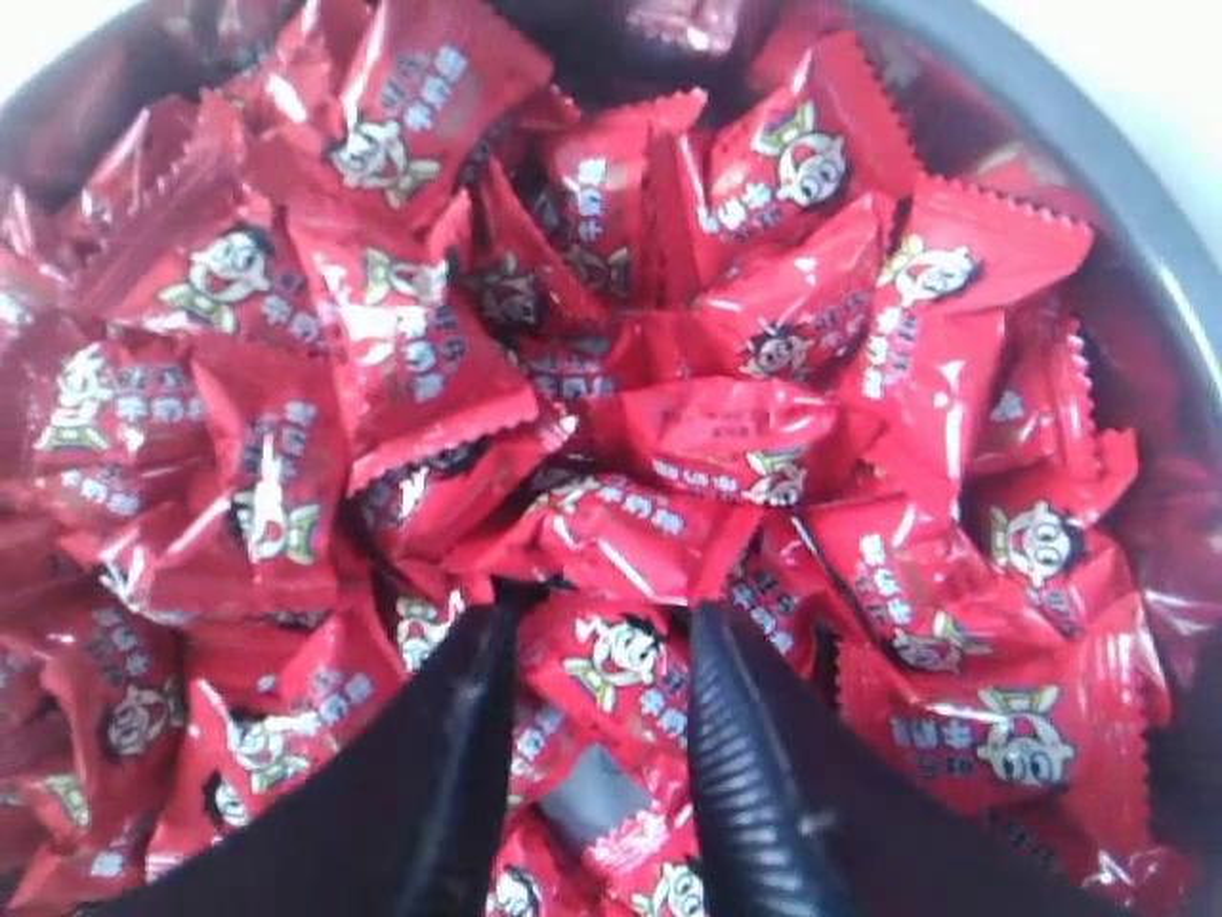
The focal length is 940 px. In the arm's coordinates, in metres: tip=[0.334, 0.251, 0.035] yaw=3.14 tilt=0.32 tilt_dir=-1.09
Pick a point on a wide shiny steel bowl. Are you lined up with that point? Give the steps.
Wide shiny steel bowl: at (986, 104)
Going straight down, the gripper lands at: (634, 593)
Error right in the image ≈ 0.048 m
Error up in the image ≈ 0.075 m
Image right, in the arm's axes = (cos(yaw), sin(yaw)) = (cos(3.14), sin(3.14)) = (-1.000, 0.002)
Image up, in the arm's axes = (-sin(yaw), cos(yaw)) = (-0.002, -1.000)
Move = error right · image right + error up · image up = 0.048 · (-1.000, 0.002) + 0.075 · (-0.002, -1.000) = (-0.048, -0.075) m
New position = tip + move = (0.334, 0.251) + (-0.048, -0.075) = (0.286, 0.176) m
Length of the move = √((-0.048)² + (-0.075)²) = 0.089 m
Lined up (within 0.02 m)? 0.089 ≥ 0.02, so no
